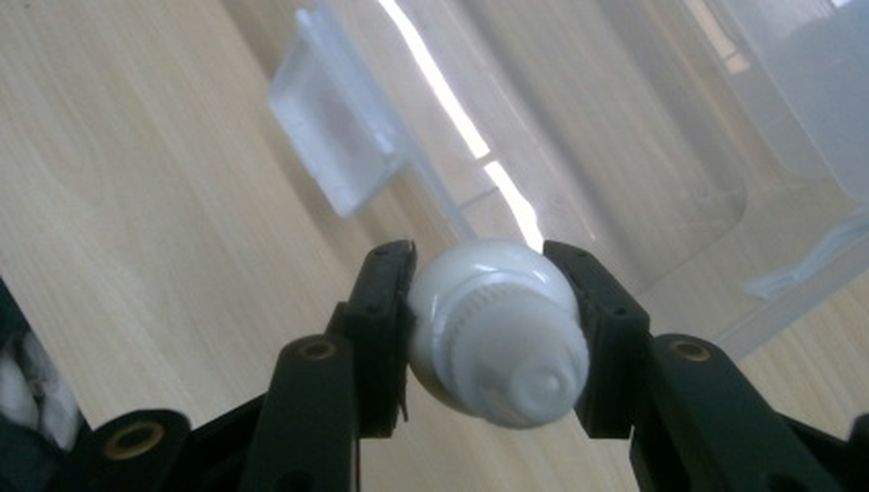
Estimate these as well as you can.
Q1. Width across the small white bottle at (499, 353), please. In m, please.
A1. 0.030

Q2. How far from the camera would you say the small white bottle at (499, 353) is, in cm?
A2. 6.8

